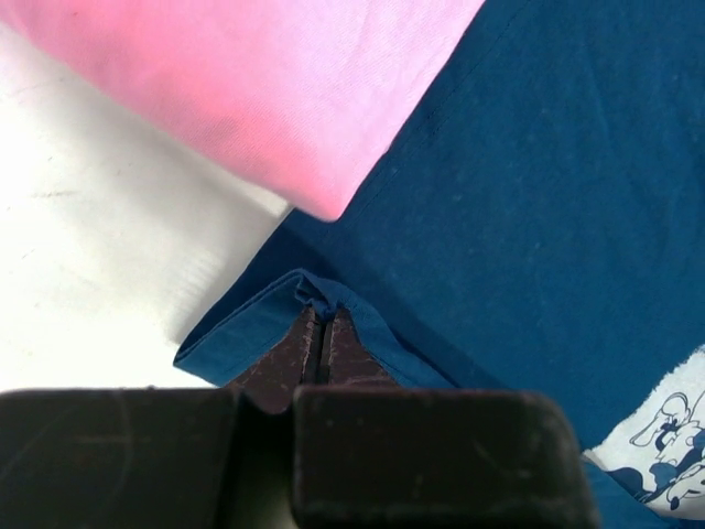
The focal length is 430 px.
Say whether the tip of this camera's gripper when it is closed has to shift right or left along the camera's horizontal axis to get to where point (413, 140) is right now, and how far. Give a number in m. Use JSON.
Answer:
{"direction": "right", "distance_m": 0.036}

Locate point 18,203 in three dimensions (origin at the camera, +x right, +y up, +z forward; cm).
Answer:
(-12.7, 2.5, 16.7)

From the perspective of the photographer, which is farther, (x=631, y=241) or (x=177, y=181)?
(x=631, y=241)

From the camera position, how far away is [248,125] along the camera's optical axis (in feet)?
0.438

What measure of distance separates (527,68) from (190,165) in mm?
153

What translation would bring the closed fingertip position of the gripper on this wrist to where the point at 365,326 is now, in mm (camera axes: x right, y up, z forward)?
(16, -12, 62)

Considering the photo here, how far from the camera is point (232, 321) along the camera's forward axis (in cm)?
19.6

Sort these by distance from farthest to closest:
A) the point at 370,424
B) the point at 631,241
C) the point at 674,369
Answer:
1. the point at 674,369
2. the point at 631,241
3. the point at 370,424

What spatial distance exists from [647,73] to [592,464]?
0.828ft

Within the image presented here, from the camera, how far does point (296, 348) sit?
0.102 metres

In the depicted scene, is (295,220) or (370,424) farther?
(295,220)

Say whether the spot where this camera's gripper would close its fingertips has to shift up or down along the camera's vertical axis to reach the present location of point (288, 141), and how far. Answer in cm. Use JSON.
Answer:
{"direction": "up", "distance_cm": 5.6}

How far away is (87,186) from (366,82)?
11.8 cm

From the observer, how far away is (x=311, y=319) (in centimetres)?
12.7

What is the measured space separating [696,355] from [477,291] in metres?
0.179

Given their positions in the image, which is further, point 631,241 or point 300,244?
point 631,241

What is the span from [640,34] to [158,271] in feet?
0.800

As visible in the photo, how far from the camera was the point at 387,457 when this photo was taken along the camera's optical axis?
0.103ft

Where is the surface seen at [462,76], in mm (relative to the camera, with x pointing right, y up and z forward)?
(51, 83, 187)

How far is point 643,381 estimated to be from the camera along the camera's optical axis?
28.2 centimetres

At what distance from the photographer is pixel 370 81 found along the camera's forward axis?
132 millimetres

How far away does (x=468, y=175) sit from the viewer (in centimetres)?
20.4

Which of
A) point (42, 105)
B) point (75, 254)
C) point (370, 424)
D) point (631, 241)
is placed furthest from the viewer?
point (631, 241)

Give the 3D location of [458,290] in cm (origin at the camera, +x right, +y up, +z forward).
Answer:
(6.0, -1.1, 22.5)

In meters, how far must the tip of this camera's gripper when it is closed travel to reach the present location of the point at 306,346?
0.046

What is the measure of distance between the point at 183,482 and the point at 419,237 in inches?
7.36

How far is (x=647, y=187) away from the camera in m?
0.229
